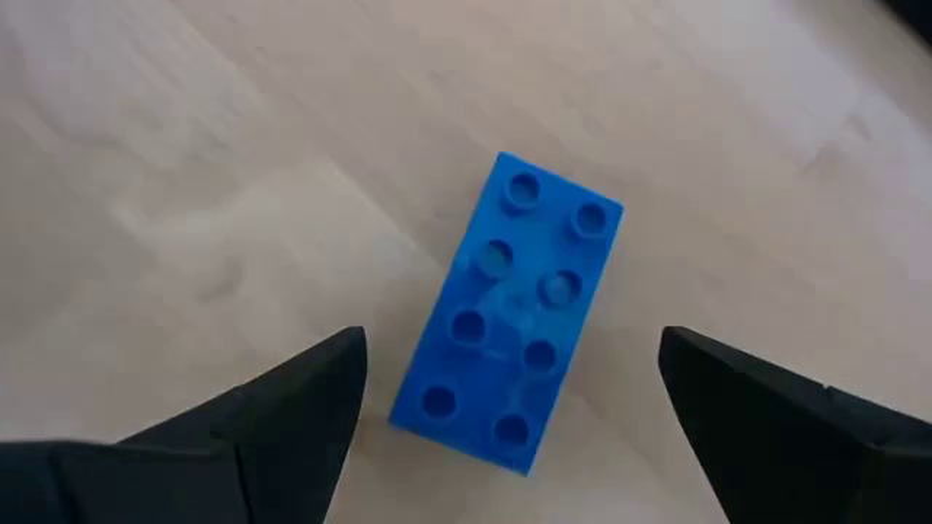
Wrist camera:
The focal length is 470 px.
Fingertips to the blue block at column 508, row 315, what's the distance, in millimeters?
11 mm, roughly.

